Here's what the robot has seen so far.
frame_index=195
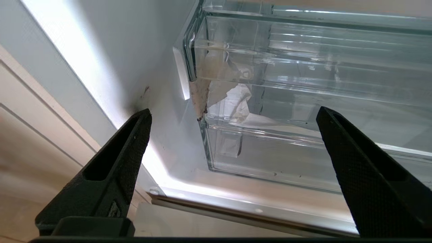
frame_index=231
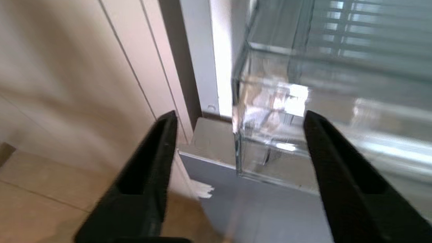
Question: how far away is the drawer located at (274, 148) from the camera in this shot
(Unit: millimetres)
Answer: 318mm

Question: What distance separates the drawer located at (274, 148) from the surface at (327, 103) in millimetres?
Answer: 83mm

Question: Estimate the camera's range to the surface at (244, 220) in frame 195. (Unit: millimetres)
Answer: 228mm

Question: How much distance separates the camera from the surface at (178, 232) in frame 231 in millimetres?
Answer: 1006mm

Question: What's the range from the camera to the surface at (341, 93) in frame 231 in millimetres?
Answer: 278mm

